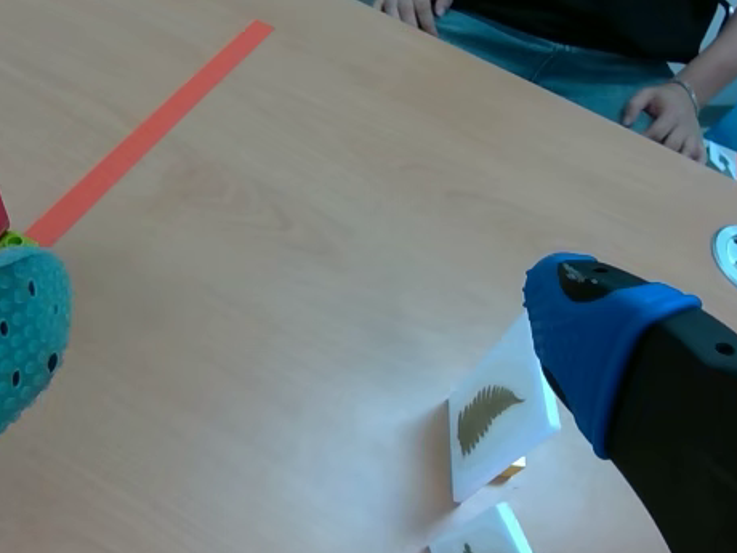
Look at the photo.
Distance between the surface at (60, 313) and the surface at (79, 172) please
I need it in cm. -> 34.6 cm.
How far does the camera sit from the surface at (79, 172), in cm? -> 42.3 cm.
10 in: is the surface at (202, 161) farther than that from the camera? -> Yes.
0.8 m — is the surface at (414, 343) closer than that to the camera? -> Yes.
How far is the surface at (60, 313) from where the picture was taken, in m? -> 0.116 m.
